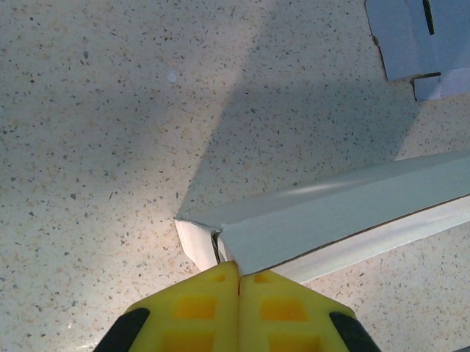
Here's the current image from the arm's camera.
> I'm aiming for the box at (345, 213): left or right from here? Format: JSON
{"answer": "right"}
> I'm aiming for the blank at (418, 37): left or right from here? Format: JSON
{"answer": "right"}
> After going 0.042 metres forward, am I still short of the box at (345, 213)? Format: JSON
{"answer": false}
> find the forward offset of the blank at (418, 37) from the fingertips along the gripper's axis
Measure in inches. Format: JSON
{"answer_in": 10.3}
